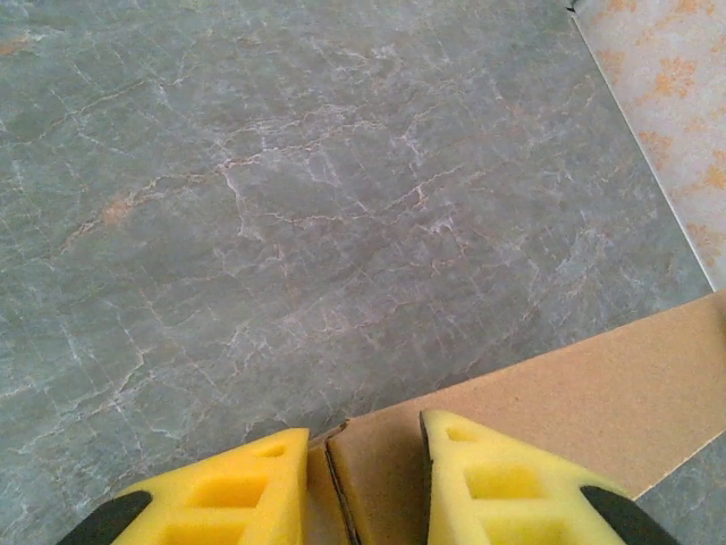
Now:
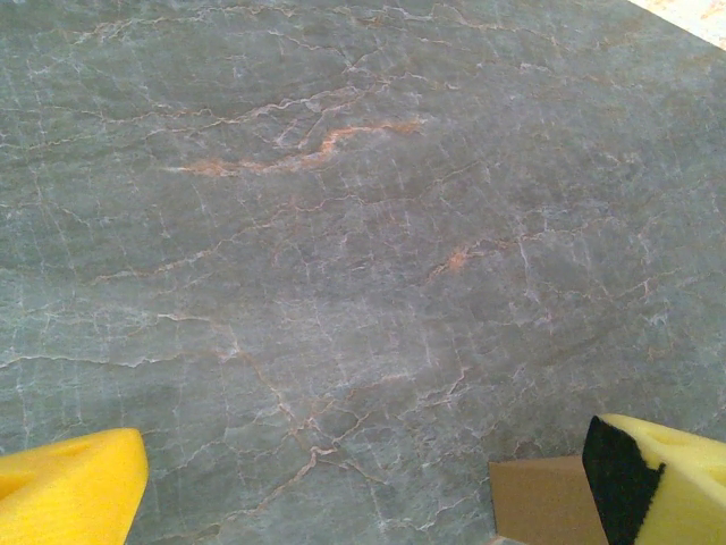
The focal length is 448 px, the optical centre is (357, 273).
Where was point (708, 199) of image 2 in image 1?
[487, 86]
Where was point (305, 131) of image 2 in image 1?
out of view
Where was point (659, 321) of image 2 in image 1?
[443, 228]
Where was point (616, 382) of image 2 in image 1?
[392, 311]
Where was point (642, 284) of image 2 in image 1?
[414, 190]
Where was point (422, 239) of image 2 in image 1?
[49, 193]
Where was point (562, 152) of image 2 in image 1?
[281, 56]
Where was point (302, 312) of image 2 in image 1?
out of view
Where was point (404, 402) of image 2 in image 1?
[31, 426]
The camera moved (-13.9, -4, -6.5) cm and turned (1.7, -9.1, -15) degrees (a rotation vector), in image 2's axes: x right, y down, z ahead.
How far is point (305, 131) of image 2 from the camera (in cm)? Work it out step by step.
Same point in image 1: out of view, so can't triangulate
Depth ≈ 27.8 cm
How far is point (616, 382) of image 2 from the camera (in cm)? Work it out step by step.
Same point in image 1: (392, 311)
Lens distortion: small
Corrected for the turn = (392, 311) rotated by (-1.7, 9.1, 15) degrees = (451, 343)
Disparity in x = 451 - 616 = -165 px
Pixels from centre = 451 - 357 = 94 px
Depth = (focal length · move right - pixels from centre · move ahead) / disparity = (448 · (-13.9) - 94 · (-6.5)) / (-165) = (-6227.2 - (-611)) / (-165) = -5616.2 / (-165) = 34.0 cm
